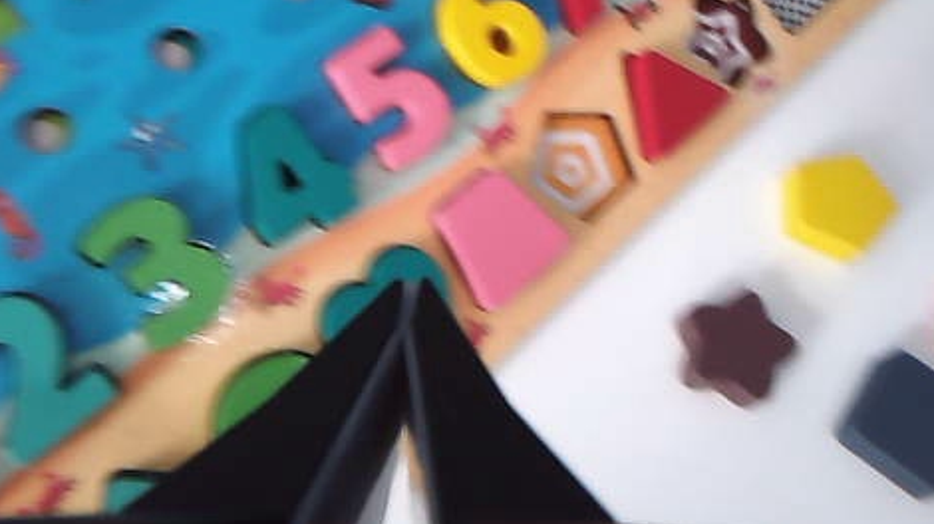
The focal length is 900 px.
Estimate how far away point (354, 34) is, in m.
0.258
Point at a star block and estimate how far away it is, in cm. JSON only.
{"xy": [738, 346], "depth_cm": 26.3}
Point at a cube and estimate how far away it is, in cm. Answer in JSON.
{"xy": [913, 423], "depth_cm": 25.9}
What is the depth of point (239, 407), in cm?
22.5
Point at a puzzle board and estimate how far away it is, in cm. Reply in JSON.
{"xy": [106, 92], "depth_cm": 23.4}
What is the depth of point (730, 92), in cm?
30.1
